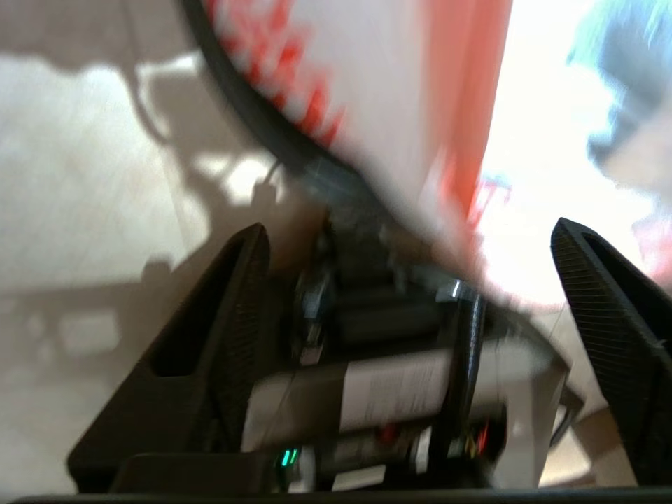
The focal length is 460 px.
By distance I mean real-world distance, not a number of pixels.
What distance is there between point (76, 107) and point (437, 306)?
15.63 inches

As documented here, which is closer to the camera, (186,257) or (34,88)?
(34,88)

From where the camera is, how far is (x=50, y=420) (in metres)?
0.737

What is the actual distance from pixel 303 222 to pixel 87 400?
1.484ft

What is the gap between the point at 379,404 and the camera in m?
0.428

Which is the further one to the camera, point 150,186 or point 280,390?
point 150,186

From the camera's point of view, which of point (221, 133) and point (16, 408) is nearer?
point (221, 133)

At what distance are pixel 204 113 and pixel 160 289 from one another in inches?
9.99

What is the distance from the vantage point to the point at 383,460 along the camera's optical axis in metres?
0.486

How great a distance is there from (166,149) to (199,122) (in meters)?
0.048

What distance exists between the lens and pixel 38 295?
59.2 centimetres

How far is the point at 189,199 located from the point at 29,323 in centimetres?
28.1

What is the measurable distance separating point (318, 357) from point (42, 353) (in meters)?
0.463

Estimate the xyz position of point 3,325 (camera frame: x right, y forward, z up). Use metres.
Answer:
(-0.421, 0.611, -0.093)

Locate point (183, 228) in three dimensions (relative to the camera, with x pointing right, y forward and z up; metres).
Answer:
(-0.183, 0.568, 0.028)

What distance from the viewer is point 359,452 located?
0.474 m

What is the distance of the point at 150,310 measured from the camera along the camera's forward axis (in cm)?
63.9

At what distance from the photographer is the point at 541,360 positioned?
1.517 feet

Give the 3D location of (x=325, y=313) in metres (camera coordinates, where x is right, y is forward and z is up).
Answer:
(-0.008, 0.401, -0.054)

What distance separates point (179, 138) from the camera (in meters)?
0.499

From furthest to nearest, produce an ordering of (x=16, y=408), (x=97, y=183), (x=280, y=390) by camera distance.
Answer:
(x=16, y=408), (x=97, y=183), (x=280, y=390)

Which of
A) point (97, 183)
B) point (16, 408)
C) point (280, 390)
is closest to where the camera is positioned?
point (280, 390)

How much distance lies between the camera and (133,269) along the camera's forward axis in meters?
0.594
